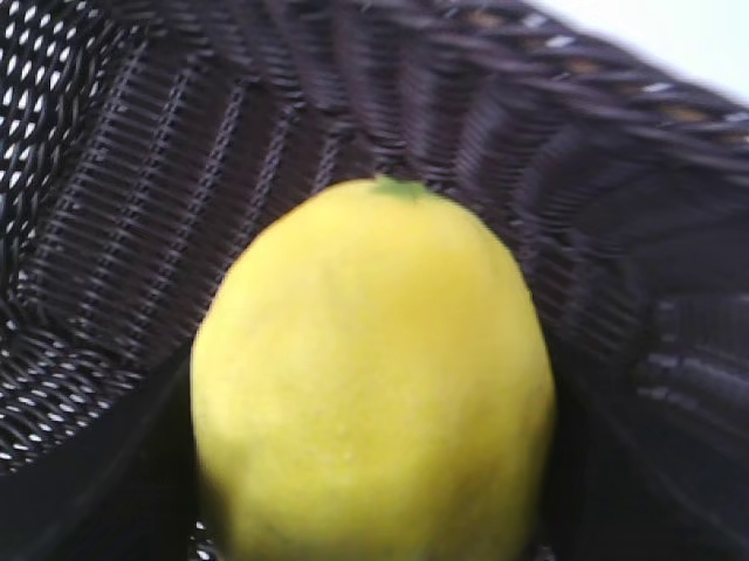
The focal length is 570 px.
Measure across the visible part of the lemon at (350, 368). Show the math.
Physical size: about 5.9 cm
Opposite edges: (191, 368), (550, 368)
Apparent size = 550 - 191 = 359 px
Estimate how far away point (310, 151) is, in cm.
22.4
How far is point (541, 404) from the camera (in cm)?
9.1
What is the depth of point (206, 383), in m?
0.087
